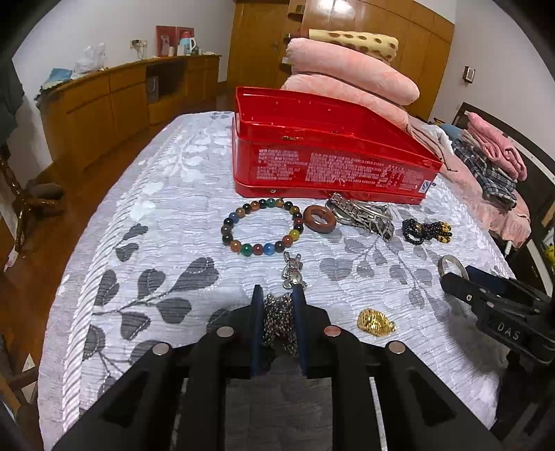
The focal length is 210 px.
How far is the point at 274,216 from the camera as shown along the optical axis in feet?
0.58

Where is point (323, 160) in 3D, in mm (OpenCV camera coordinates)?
(39, -66, 173)

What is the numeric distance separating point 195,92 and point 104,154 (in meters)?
1.31

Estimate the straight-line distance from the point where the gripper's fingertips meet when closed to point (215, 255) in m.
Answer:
0.05

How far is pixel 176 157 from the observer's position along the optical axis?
0.23 meters

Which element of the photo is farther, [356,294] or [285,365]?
[356,294]

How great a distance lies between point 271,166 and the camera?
17.0 centimetres

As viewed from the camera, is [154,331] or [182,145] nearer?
[154,331]

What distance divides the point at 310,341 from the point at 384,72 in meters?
1.08

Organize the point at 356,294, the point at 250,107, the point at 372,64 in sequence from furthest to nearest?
the point at 372,64
the point at 250,107
the point at 356,294

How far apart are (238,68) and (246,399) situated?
165.21 inches

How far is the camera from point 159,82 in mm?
1421

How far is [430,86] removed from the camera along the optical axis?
2.04 m

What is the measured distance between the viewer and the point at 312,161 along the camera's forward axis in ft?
0.57

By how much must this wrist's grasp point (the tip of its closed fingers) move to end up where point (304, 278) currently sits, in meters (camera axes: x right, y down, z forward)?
(0.018, -0.006, 0.010)

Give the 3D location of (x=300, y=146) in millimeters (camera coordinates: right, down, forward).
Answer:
(19, -72, 160)

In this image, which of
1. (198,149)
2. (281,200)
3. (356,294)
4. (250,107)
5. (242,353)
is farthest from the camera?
(250,107)

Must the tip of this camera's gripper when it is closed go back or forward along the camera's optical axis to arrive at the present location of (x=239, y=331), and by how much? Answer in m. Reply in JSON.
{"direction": "back", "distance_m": 0.052}

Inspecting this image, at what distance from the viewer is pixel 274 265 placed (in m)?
0.14

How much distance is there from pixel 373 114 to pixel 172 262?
39.4 centimetres

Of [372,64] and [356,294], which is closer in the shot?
[356,294]

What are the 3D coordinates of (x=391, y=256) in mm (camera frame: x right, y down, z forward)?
(99, 17, 168)

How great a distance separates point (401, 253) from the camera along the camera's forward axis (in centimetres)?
17.3

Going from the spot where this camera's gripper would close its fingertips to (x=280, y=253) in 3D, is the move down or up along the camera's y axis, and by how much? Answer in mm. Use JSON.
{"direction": "up", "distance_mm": 23}

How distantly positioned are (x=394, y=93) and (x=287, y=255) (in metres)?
1.03

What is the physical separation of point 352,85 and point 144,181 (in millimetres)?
983

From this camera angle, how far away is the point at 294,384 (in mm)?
92
